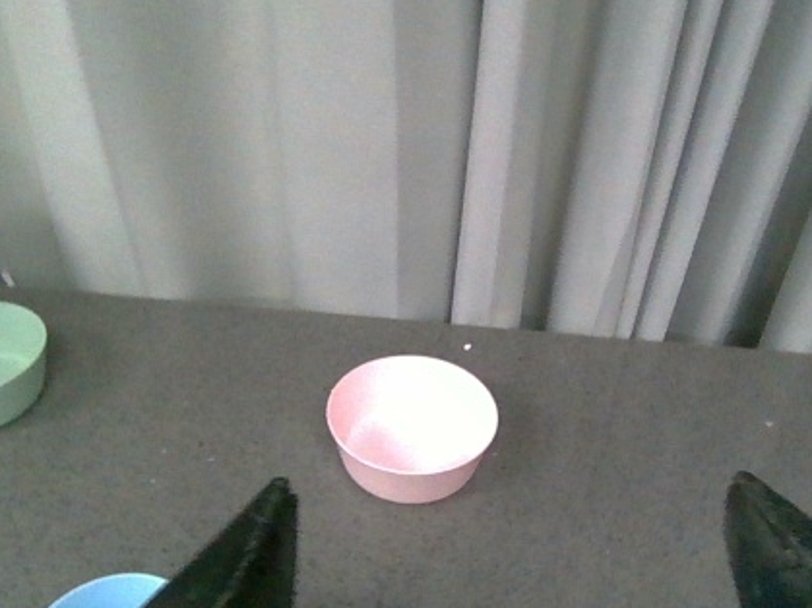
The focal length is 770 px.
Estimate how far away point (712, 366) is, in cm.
69.5
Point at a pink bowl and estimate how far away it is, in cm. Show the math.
Location: (411, 419)
Edges: (330, 429), (495, 429)
Apparent size = 495 − 330 = 165 px
Actual size ≈ 11.6 cm
Distance = focal length × actual size / apparent size = 770 × 11.6 / 165 = 54.1 cm
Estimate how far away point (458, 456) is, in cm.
56.4
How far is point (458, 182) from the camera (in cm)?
64.8
